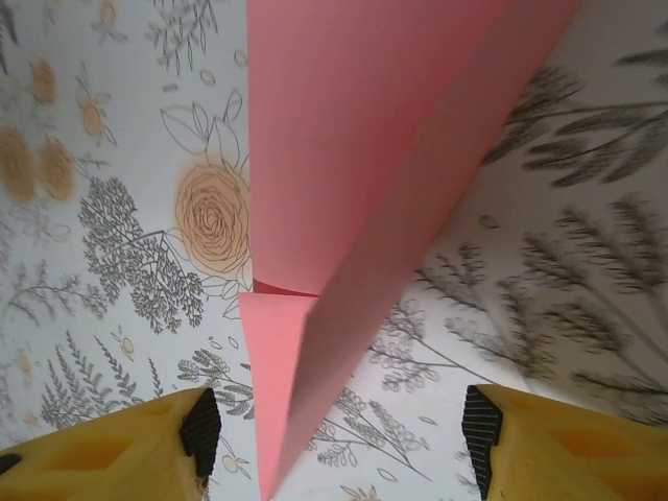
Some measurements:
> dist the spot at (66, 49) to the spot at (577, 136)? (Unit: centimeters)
Roughly 19.5 cm.
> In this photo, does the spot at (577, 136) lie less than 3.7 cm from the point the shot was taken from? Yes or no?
No.
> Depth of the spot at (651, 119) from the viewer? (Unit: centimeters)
Roughly 7.9 cm.
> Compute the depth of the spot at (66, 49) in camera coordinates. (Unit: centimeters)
Roughly 17.0 cm.
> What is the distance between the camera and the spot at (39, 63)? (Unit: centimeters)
Roughly 18.2 cm.
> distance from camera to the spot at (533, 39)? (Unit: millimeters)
Roughly 85 mm.
